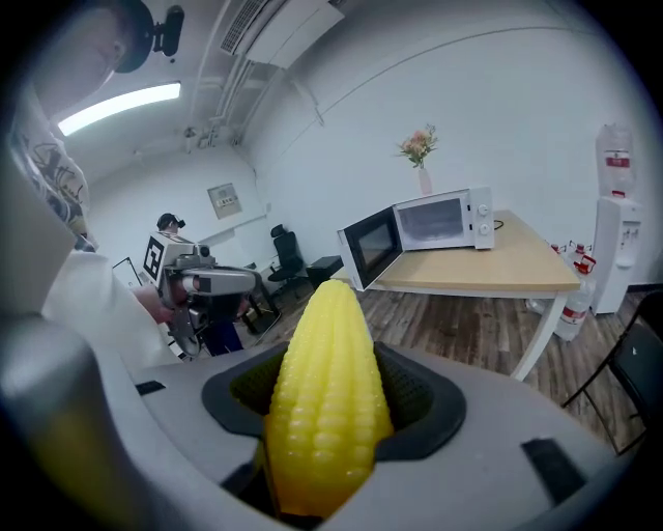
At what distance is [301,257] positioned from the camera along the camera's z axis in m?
2.789

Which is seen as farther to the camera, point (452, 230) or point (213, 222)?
point (213, 222)

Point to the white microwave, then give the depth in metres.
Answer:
[426, 231], 0.662 metres

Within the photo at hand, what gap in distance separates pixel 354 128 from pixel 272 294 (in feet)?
9.066

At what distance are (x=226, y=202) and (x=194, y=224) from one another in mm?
653

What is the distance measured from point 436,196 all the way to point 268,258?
284.9 centimetres

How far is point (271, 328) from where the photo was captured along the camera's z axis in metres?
1.913

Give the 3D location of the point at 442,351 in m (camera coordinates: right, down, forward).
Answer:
(0.776, 0.592, 0.886)

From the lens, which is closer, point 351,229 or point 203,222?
point 351,229

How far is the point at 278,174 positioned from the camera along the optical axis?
2177mm

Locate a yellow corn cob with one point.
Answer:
(326, 394)

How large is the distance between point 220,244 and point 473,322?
3337 mm

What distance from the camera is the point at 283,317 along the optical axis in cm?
206.9

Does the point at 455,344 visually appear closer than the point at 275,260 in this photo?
Yes

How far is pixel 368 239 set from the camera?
58.6cm

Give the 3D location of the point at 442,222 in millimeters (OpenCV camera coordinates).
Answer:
(486, -195, 591)

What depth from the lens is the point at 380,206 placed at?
1.494 m

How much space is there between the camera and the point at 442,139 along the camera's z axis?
2.789 ft

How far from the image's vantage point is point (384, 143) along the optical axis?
1.154m
